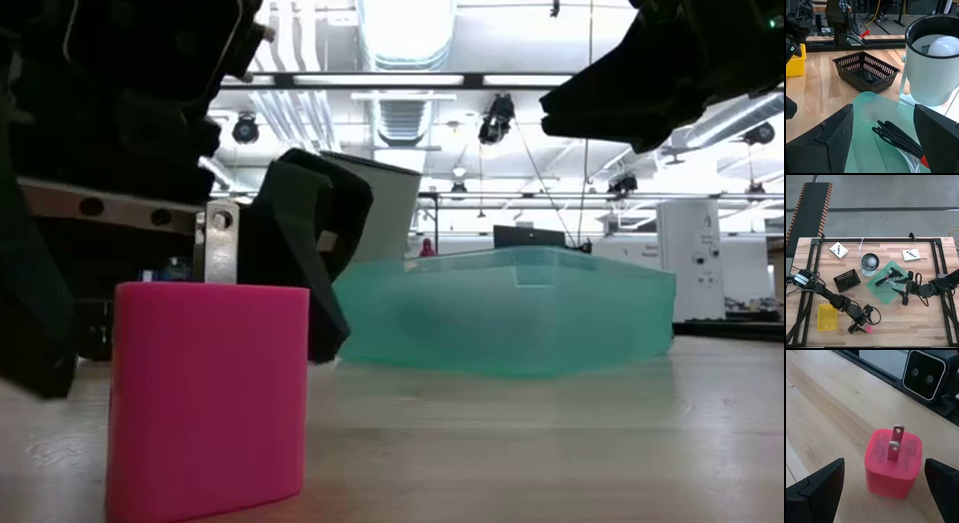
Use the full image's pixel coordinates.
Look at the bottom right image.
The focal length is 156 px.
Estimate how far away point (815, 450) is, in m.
0.162
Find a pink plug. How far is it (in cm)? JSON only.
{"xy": [893, 463], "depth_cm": 10.1}
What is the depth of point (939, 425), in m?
0.183
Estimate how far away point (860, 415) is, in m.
0.198
